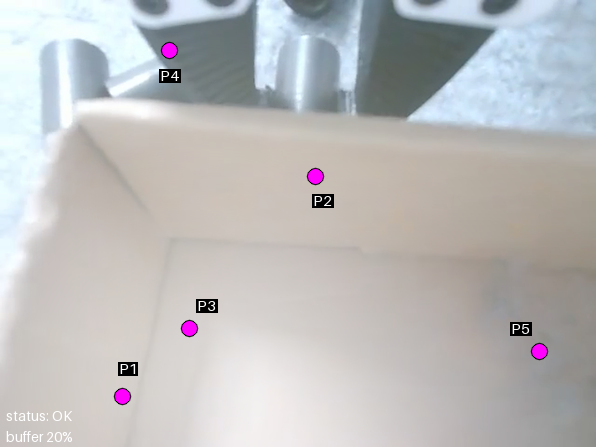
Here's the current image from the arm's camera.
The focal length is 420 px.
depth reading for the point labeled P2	2.5 inches
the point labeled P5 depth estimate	3.3 inches
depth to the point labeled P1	3.1 inches
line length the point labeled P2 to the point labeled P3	1.7 inches
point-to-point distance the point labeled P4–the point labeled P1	2.6 inches
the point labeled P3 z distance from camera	3.4 inches
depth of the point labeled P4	3.3 inches
